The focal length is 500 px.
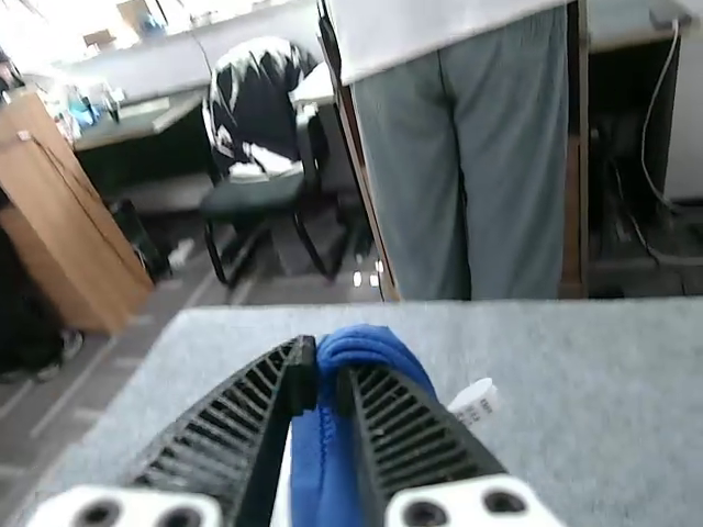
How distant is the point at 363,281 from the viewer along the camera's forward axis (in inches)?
79.25

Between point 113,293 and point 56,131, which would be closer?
point 56,131

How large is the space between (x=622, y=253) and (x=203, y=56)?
1858mm

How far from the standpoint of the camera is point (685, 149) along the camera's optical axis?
1.553 meters

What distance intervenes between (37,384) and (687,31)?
2.555 metres

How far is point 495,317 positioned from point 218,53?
6.669 feet

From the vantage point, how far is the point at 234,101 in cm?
197.2

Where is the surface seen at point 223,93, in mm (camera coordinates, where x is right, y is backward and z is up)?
(-459, -1982, 654)

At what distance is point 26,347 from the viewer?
2136 millimetres

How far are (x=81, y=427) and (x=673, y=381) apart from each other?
6.160 feet

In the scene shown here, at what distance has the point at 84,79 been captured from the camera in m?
2.422

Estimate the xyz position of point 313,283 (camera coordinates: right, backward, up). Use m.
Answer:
(-0.109, -2.092, -0.104)

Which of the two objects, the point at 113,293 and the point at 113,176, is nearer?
the point at 113,293

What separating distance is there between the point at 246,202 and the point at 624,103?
129.5 cm

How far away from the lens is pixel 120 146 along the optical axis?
2.346m

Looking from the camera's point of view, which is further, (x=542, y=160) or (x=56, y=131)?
(x=56, y=131)

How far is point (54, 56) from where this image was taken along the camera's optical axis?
238.1 cm

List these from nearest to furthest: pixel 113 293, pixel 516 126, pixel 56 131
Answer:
pixel 516 126 → pixel 56 131 → pixel 113 293

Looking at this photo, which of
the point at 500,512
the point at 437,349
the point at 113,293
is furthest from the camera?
the point at 113,293

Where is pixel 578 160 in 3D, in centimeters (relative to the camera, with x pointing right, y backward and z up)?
(55.0, -115.6, 22.6)

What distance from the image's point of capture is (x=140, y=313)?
228.9cm

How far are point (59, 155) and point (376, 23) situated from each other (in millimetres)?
1661

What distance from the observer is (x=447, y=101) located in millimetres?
871
